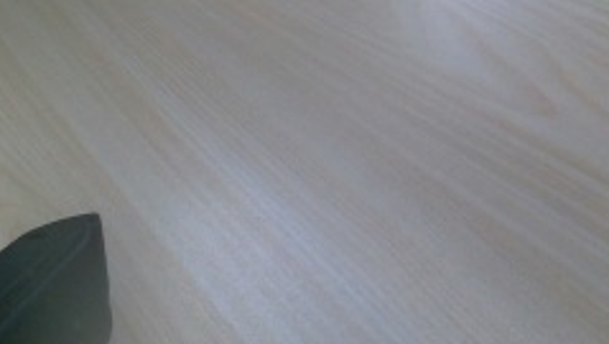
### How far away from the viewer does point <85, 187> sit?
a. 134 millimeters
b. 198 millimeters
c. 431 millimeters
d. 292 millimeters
b. 198 millimeters

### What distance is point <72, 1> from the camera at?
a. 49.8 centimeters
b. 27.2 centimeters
b. 27.2 centimeters

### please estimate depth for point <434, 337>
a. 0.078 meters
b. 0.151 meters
b. 0.151 meters

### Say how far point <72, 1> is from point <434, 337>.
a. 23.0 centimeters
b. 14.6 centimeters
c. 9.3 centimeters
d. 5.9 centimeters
a. 23.0 centimeters

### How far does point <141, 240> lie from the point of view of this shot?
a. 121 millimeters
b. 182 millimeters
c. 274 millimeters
b. 182 millimeters

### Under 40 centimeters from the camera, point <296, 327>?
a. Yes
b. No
a. Yes

